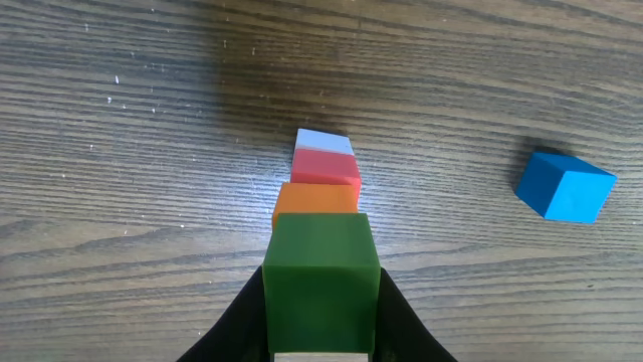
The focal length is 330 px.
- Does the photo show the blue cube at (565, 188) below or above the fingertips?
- Above
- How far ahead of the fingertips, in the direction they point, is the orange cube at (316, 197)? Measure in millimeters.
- 17 mm
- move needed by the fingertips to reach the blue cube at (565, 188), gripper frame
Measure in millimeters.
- 113 mm to the right, 0 mm up, 62 mm forward
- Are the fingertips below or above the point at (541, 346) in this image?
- Above
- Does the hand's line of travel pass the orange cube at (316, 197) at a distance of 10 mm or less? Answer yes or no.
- No
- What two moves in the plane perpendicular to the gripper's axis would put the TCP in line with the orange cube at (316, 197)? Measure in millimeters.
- 2 mm to the left, 21 mm up
